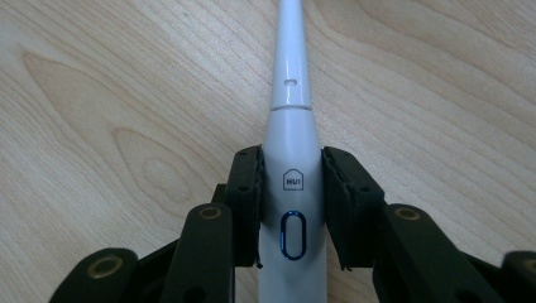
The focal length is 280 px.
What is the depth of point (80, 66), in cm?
12.2
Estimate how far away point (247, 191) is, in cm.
7.3
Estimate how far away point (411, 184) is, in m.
0.111
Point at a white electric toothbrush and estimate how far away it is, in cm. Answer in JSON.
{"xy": [291, 241], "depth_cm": 8.3}
